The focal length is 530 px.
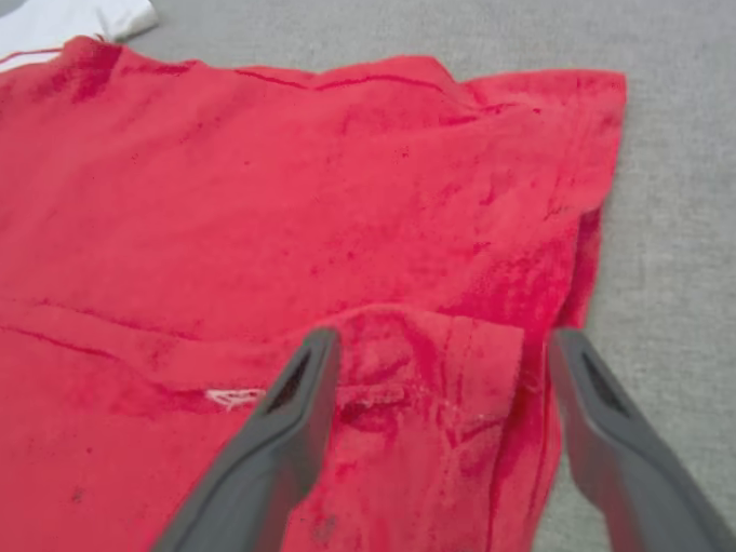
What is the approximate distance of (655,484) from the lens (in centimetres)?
6.5

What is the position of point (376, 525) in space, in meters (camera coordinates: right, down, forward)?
(0.002, 0.060, 0.125)

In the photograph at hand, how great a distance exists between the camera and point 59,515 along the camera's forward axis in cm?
15.2

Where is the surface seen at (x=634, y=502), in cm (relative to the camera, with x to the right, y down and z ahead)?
(3.5, 3.0, 6.4)

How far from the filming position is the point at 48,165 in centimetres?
25.2

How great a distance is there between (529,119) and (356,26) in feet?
0.418

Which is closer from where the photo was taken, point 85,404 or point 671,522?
point 671,522

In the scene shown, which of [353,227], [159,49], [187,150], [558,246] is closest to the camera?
[558,246]

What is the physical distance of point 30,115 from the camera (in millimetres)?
277

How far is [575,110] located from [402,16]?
123 mm

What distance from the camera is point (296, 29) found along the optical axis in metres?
0.291

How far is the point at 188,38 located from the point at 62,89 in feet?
0.236

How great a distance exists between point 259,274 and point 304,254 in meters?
0.016

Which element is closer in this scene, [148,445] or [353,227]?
[148,445]

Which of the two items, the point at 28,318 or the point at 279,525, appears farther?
the point at 28,318

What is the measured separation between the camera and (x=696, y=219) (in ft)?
0.520

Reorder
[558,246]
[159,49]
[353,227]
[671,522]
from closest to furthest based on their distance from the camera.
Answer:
[671,522]
[558,246]
[353,227]
[159,49]

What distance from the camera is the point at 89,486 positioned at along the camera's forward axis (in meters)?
0.154

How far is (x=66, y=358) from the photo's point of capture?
17.8 cm

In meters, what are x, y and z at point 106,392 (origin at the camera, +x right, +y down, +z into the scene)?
(-0.079, 0.036, 0.168)

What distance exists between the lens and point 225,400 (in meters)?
0.153

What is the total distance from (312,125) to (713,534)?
201mm

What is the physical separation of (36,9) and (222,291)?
0.299 metres
